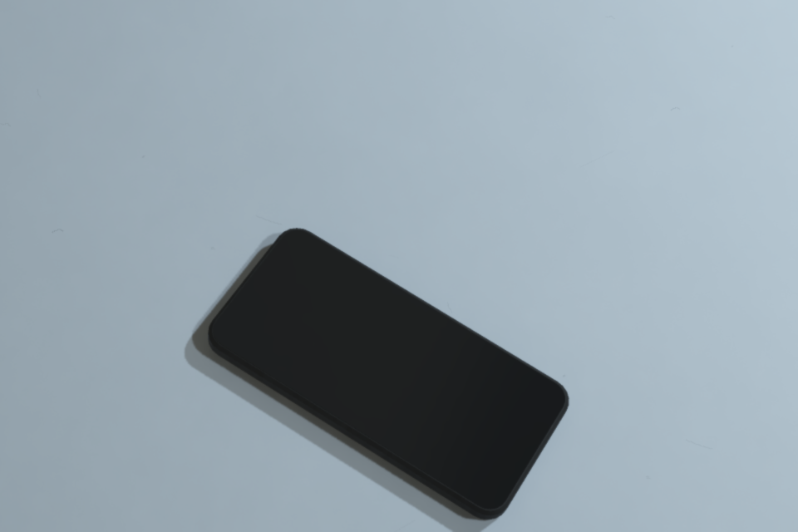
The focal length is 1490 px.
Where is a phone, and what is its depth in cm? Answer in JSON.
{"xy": [390, 371], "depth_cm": 60.4}
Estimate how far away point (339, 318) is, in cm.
61.3
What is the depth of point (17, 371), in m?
0.59
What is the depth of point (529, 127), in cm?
68.3
